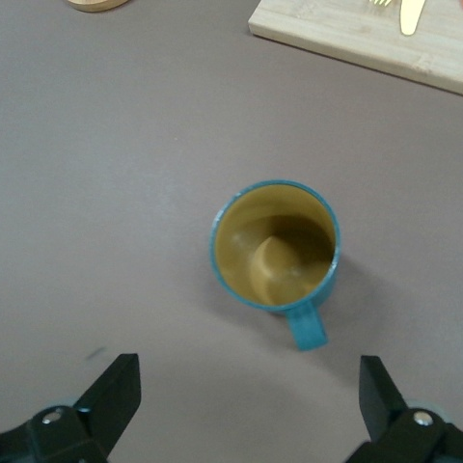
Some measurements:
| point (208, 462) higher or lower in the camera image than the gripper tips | lower |
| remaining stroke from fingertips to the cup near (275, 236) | 6.7 in |
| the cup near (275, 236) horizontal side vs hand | right |
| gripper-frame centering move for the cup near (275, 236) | right by 0.5 in, up by 1.8 in |
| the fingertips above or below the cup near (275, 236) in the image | below |
